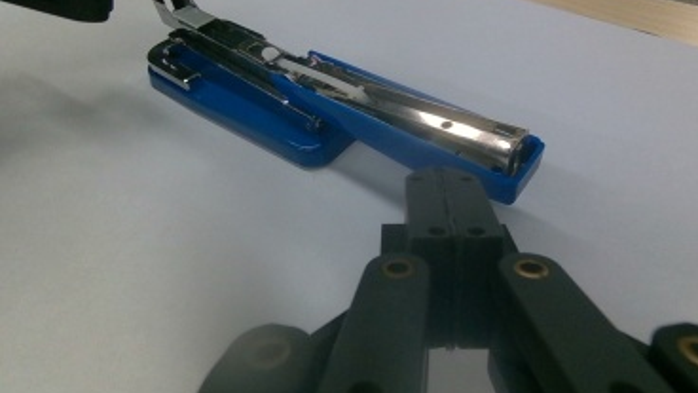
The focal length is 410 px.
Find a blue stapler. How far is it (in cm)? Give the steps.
Location: (306, 105)
Edge pixels: (312, 166), (351, 68)
Size in the image = sqrt((351 - 312)**2 + (166 - 68)**2) = 105 px
Physical size ~ 4.6 cm
Distance = focal length * physical size / size in the image = 410 * 4.6 / 105 = 18.0 cm
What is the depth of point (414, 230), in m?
0.075
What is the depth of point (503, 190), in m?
0.132
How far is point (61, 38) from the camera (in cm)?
27.1
